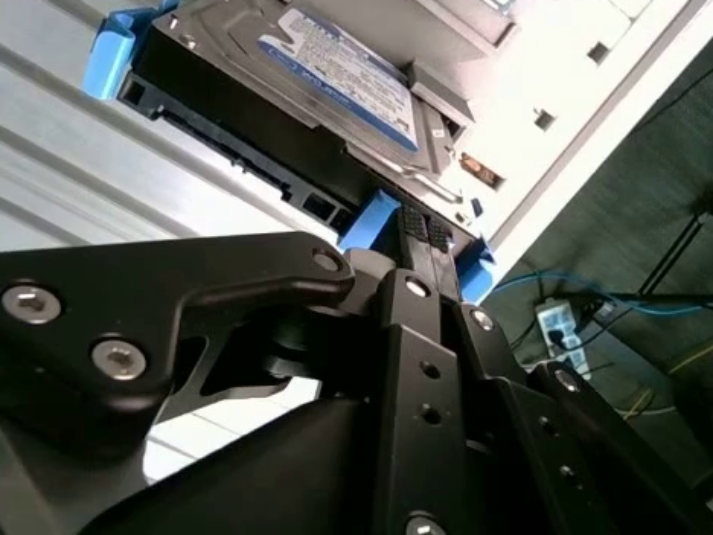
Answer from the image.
Prompt: Camera-to-spot at column 712, row 104 range (inches)? Answer in JSON.
Response: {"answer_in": 43.6}

Prompt: What's the distance from my viewpoint to the spot at column 211, row 28 (inches)? Answer in JSON.
Response: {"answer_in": 6.4}

Prompt: How far is the disk at column 323, row 60 from where the picture was taken (inches)? Answer in JSON.
Response: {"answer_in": 8.3}

Prompt: If you measured from the camera, how much farther would the spot at column 0, row 168 be than the spot at column 137, row 38 (inches)? Answer in JSON.
Response: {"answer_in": 7.2}

Prompt: Report the depth value at the spot at column 436, row 281. (Unit: inches) Answer in JSON.
Response: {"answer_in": 5.6}

Prompt: Compute the depth of the spot at column 95, row 57 in camera coordinates. (Unit: inches) Answer in JSON.
Response: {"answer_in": 5.5}

